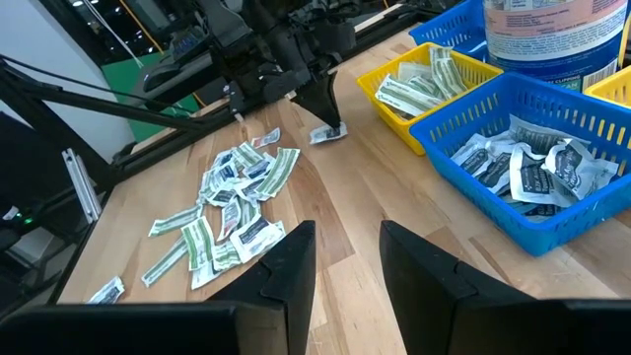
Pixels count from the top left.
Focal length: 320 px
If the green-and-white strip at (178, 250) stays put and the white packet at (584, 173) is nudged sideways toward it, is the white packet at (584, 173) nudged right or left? left
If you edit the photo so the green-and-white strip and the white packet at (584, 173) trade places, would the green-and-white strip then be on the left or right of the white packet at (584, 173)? right
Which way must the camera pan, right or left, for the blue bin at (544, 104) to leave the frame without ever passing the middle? left
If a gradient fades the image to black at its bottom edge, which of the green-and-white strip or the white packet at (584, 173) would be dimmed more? the green-and-white strip
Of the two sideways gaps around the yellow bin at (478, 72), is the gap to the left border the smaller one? no
